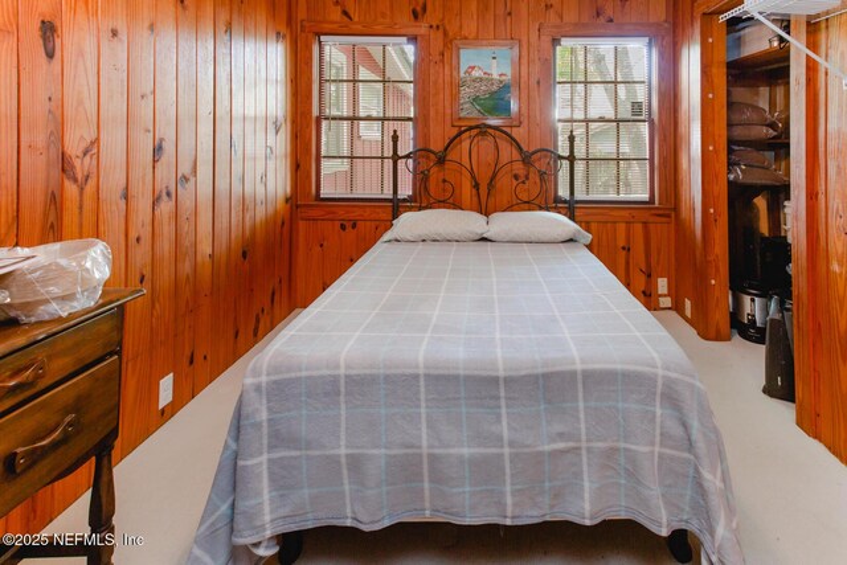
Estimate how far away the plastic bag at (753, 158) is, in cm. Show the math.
Endpoints: (728, 154), (770, 159)
Real size ≈ 25.4 cm
Apparent size = √((770 − 728)² + (159 − 154)²) = 42 px
Focal length ≈ 500 px
Depth = focal length × real size ÷ apparent size = 500 × 25.4 ÷ 42 = 302.4 cm
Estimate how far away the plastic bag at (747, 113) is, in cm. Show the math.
Endpoints: (727, 115), (771, 116)
Real size ≈ 27.4 cm
Apparent size = √((771 − 727)² + (116 − 115)²) = 44 px
Depth = focal length × real size ÷ apparent size = 500 × 27.4 ÷ 44 = 311.4 cm
